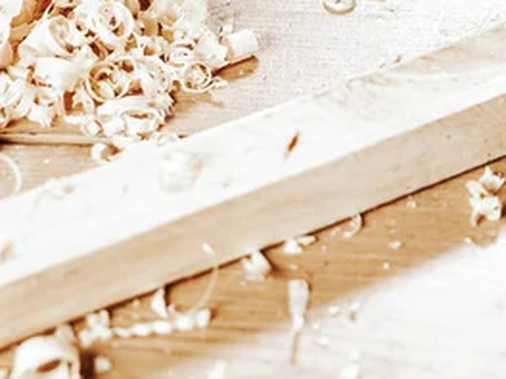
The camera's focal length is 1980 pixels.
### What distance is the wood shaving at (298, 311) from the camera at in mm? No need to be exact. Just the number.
733

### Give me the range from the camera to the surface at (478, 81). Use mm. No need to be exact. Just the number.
768

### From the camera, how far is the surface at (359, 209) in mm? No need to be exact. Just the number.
764

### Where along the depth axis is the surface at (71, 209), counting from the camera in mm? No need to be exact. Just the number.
730

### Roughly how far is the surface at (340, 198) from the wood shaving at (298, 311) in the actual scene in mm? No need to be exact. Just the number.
47

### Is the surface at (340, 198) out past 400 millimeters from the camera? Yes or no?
Yes

